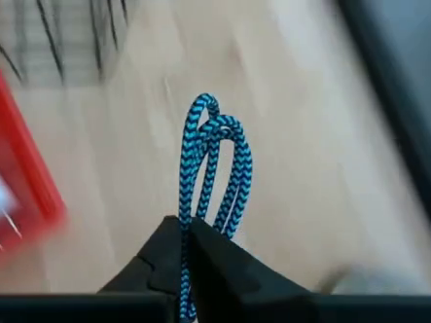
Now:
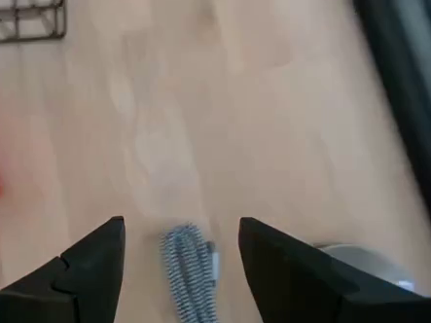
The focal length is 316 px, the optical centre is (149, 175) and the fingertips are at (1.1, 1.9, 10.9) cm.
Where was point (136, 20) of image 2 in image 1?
[171, 58]
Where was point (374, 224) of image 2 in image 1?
[387, 244]
